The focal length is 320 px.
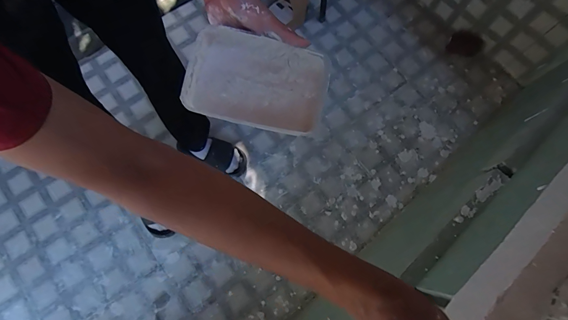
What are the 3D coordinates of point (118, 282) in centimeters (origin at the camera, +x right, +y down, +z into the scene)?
(-55.8, 41.4, 106.6)

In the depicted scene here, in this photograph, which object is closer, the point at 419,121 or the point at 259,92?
the point at 259,92

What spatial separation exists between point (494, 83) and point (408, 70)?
34.1cm

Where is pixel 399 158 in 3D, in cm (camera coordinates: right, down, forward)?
(44.4, -0.7, 121.1)

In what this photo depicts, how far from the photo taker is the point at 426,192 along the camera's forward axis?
3.839 ft

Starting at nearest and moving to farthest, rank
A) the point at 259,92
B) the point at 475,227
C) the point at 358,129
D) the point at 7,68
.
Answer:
the point at 7,68, the point at 259,92, the point at 475,227, the point at 358,129

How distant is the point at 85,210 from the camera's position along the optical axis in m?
1.128

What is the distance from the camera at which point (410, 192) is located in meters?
1.178

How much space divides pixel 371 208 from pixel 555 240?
32.28 inches

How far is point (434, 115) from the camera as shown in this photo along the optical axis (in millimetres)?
1264

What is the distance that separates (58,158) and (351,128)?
109.2 centimetres

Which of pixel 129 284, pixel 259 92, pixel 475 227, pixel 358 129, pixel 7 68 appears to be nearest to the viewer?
pixel 7 68

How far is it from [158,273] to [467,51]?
1.456 meters

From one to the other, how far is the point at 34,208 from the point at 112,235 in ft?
0.969

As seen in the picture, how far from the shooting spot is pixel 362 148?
122.1 cm

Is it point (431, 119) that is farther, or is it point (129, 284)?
point (431, 119)

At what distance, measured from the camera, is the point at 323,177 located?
1.191 m

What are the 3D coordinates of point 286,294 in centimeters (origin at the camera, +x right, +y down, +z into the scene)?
(0.8, 45.6, 107.7)

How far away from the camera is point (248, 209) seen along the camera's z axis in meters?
0.293

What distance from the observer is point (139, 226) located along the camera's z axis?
111.6cm

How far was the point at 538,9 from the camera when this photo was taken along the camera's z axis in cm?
104.7

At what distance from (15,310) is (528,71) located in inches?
78.92

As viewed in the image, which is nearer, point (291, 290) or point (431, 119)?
point (291, 290)
